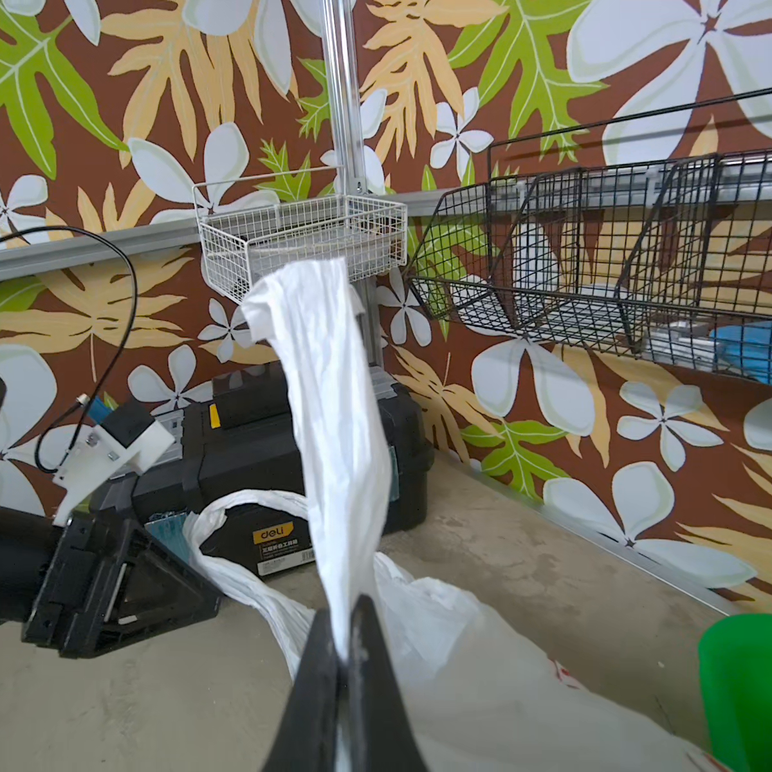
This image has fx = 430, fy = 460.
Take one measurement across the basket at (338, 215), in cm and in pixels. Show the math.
Physical size ≈ 29.0 cm
Opposite edges: (202, 254), (405, 239)
Size in pixels = √((405 − 202)² + (254 − 239)²) = 204 px
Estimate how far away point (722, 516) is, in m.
0.454
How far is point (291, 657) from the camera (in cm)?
26.2
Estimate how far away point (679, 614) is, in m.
0.444
